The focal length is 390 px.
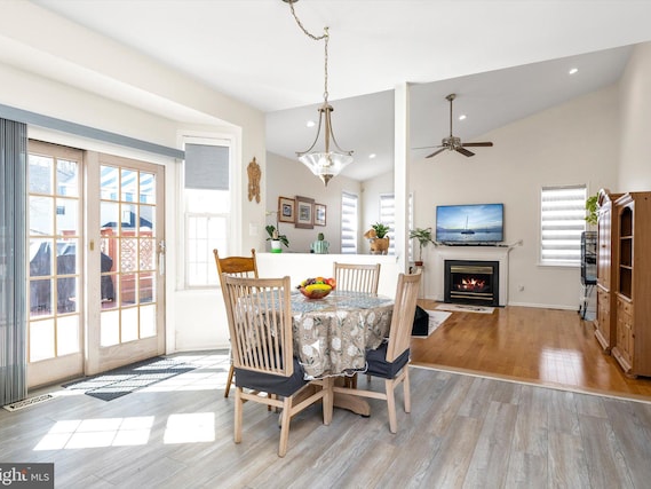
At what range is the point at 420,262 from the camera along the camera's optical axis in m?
7.76

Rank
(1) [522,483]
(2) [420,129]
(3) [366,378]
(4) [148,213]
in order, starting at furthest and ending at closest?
(2) [420,129] > (4) [148,213] > (3) [366,378] > (1) [522,483]

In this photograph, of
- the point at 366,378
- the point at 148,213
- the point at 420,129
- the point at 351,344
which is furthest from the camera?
the point at 420,129

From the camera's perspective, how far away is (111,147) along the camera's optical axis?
3583mm

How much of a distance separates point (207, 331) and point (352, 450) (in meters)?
2.52

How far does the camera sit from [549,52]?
3.17 metres

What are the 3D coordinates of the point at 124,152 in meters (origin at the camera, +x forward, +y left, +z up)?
(3.70, 1.87, 0.85)

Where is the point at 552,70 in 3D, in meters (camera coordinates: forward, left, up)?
(5.29, -3.15, 2.42)

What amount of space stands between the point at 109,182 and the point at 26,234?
0.84 meters

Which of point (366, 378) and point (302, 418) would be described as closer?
point (302, 418)

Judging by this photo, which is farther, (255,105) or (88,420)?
(255,105)

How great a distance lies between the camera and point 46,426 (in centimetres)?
254

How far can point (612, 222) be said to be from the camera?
397 centimetres

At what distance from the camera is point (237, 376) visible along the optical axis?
7.72ft

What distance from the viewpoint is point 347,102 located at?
513cm

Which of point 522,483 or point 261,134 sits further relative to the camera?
point 261,134

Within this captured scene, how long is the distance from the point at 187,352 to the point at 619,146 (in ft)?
23.5

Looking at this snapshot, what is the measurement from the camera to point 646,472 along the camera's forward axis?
6.42ft

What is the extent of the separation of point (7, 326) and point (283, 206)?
404 centimetres

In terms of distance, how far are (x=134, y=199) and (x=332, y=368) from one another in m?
2.68

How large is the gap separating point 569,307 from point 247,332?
6.53m

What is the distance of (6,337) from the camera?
112 inches

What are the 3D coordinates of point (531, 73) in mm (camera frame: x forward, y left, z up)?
(5272, -2849, 2356)
